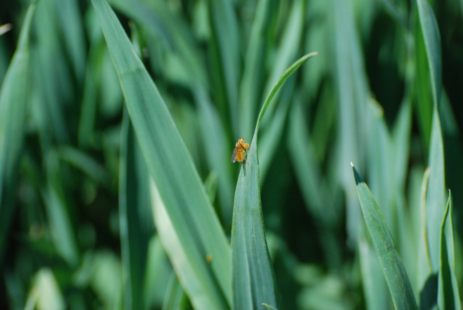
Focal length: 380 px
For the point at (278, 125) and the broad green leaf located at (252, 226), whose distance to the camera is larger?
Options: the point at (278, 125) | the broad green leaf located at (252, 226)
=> the point at (278, 125)
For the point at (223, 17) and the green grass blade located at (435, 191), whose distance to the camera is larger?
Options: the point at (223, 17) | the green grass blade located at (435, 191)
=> the point at (223, 17)
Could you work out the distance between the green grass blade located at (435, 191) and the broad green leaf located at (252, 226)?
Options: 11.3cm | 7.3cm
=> 7.3cm
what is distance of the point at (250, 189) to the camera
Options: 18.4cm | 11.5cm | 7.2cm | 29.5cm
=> 11.5cm
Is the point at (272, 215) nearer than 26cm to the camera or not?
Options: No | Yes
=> Yes
